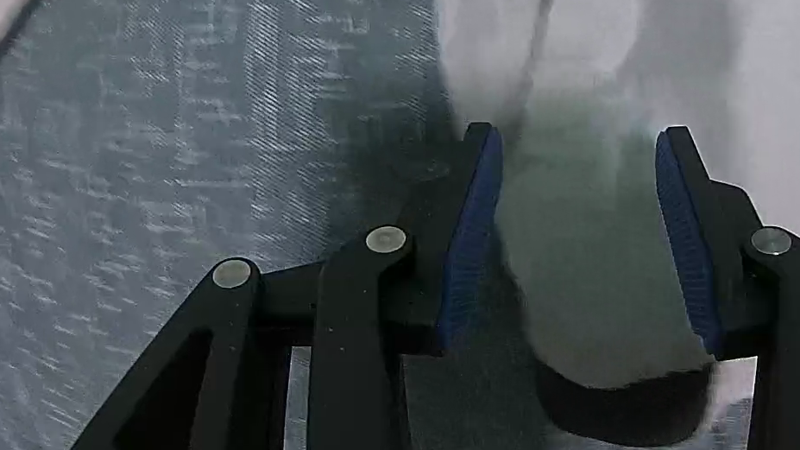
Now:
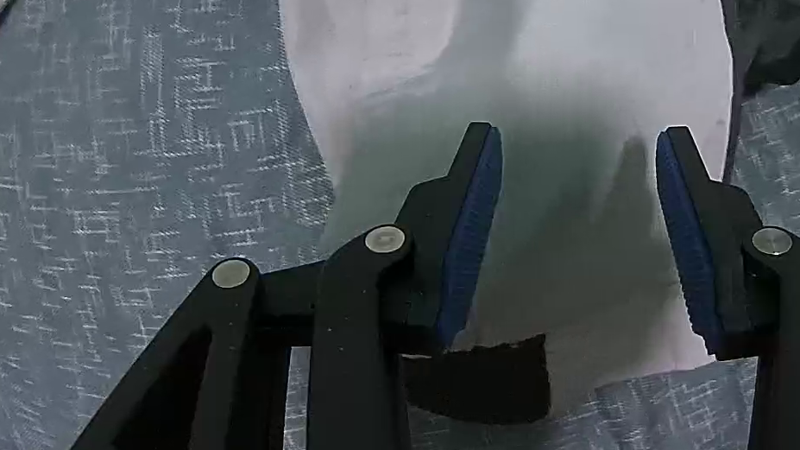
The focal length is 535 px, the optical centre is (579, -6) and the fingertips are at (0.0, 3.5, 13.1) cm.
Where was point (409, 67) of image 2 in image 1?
[582, 72]
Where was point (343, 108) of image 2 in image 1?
[502, 114]
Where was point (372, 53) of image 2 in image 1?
[545, 56]
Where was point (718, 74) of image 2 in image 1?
out of view
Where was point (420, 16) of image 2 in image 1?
[603, 23]
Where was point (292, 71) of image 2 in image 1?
[442, 65]
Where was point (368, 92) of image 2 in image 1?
[539, 99]
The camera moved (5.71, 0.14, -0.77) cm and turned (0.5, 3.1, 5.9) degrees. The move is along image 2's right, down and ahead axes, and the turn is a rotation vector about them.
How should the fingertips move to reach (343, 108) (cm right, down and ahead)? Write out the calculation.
Match in image 1: (502, 114)
Lens distortion: too large to triangulate
Depth by eye ≈ 18.1 cm
Right of the camera ≈ -8.7 cm
Down from the camera ≈ 4.2 cm
Offset = (right, down, depth) − fingertips = (-8.7, 4.2, 18.1) − (0.0, 3.5, 13.1) = (-8.7, 0.7, 5.0) cm
Would the fingertips close on that exact spot? no
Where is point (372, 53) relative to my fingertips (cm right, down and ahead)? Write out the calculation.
Match in image 1: (545, 56)
Lens distortion: too large to triangulate
Depth by eye ≈ 19.0 cm
Right of the camera ≈ -7.8 cm
Down from the camera ≈ 2.3 cm
Offset = (right, down, depth) − fingertips = (-7.8, 2.3, 19.0) − (0.0, 3.5, 13.1) = (-7.8, -1.2, 5.9) cm
Would the fingertips close on that exact spot? no
